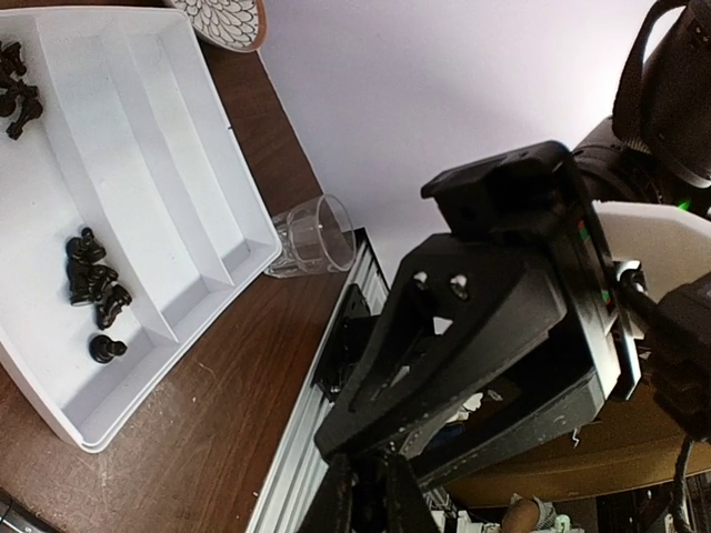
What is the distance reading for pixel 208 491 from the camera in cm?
26.5

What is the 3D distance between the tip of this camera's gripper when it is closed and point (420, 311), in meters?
0.056

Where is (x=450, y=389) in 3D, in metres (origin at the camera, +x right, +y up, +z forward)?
(0.021, -0.028, 0.089)

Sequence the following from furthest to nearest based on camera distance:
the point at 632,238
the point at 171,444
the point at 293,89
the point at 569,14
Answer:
1. the point at 293,89
2. the point at 569,14
3. the point at 171,444
4. the point at 632,238

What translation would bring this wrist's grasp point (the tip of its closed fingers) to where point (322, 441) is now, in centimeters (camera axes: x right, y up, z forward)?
(-1.3, 0.7, 0.6)

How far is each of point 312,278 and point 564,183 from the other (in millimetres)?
427

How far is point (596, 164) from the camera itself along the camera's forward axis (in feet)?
0.416

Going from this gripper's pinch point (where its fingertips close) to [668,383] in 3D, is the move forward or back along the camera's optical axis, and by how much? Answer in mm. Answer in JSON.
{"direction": "back", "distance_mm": 27}

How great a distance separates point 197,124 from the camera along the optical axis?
32.4cm

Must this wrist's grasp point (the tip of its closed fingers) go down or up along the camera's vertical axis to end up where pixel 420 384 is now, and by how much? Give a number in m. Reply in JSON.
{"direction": "up", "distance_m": 0.027}

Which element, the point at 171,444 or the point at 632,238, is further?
the point at 171,444

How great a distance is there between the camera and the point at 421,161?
1.818 feet

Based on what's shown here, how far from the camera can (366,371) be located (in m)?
0.113

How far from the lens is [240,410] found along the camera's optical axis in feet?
1.072

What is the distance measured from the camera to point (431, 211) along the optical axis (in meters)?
0.601

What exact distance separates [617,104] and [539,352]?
0.331ft

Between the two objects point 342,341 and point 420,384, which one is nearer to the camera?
point 420,384

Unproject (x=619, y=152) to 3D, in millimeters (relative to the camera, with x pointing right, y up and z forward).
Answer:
(107, 53, 127)

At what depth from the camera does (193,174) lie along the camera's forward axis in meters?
0.323

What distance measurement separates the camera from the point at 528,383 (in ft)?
0.357

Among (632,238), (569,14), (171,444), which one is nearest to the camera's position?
(632,238)

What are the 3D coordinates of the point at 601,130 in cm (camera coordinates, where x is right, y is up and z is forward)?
(11.4, 7.1, 14.6)

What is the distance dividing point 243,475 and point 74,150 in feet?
1.004

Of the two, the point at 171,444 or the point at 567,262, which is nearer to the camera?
the point at 567,262

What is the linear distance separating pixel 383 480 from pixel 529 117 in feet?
1.748

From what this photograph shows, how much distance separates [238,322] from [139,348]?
0.121 metres

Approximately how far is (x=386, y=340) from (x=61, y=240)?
0.225 metres
